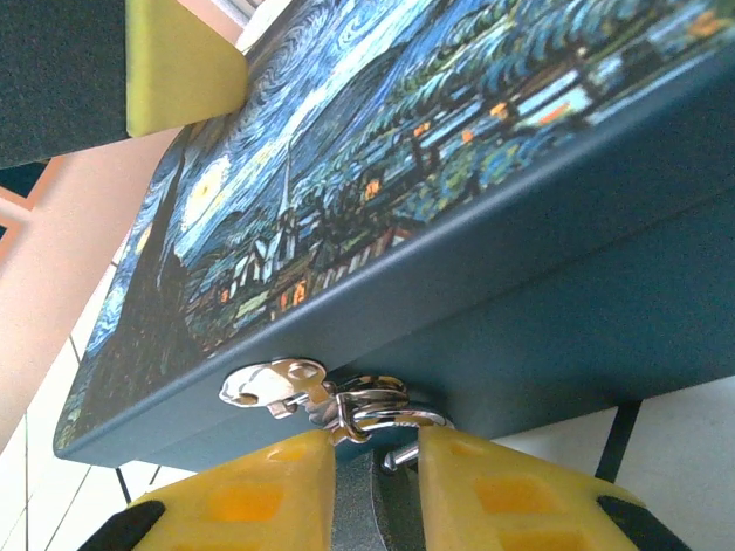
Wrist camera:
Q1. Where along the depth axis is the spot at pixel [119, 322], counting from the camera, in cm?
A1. 12.7 centimeters, roughly.

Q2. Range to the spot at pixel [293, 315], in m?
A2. About 0.067 meters.

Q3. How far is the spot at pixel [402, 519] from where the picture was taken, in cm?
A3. Depth: 10.7 centimeters.

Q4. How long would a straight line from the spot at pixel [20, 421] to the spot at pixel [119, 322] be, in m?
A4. Roughly 0.550 meters in a straight line.

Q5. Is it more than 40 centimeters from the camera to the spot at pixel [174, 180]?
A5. No.

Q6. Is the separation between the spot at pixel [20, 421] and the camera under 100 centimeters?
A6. Yes.

